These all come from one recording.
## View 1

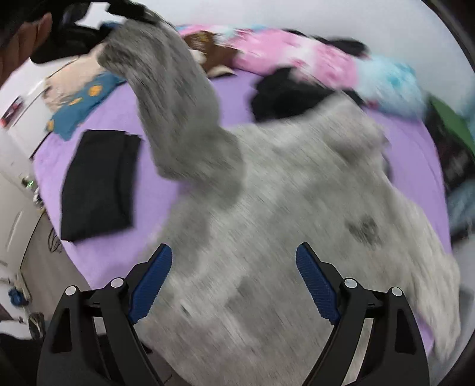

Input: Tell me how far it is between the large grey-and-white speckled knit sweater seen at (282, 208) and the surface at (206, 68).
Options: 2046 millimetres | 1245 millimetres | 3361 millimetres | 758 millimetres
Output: 758 millimetres
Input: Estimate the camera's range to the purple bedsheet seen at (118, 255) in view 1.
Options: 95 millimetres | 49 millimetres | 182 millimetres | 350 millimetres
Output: 350 millimetres
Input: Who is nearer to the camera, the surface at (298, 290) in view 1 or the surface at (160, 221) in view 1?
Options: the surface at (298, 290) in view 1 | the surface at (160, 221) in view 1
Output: the surface at (298, 290) in view 1
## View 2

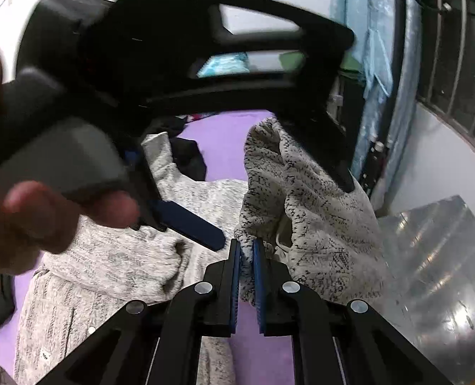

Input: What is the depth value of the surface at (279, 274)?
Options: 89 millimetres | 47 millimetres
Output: 89 millimetres
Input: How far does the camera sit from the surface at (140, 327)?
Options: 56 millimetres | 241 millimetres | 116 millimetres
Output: 56 millimetres
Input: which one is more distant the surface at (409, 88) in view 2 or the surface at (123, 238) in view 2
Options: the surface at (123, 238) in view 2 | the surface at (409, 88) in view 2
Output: the surface at (409, 88) in view 2
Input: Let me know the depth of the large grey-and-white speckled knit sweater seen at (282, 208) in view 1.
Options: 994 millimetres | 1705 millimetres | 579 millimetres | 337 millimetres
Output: 337 millimetres
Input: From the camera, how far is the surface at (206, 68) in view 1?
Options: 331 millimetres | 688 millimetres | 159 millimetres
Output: 688 millimetres
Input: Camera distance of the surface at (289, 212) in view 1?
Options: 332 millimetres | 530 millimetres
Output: 332 millimetres
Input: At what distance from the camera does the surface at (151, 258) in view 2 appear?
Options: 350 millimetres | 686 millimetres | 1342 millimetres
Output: 350 millimetres
